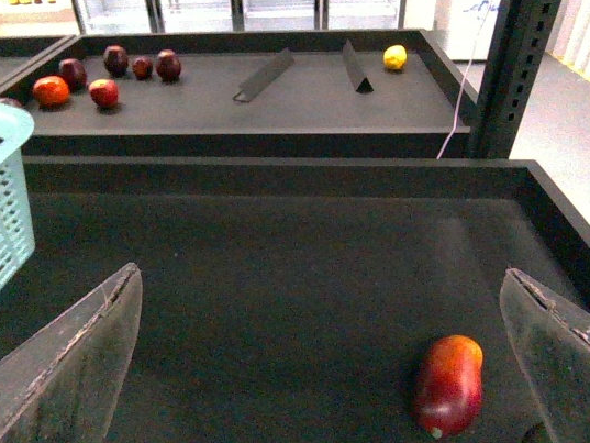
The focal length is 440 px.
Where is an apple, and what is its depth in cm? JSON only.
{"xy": [102, 90], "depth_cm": 112.7}
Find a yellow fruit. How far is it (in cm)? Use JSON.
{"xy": [396, 55], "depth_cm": 131.8}
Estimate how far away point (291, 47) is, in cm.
149.8
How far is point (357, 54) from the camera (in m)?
1.480
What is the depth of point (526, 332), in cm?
9.0
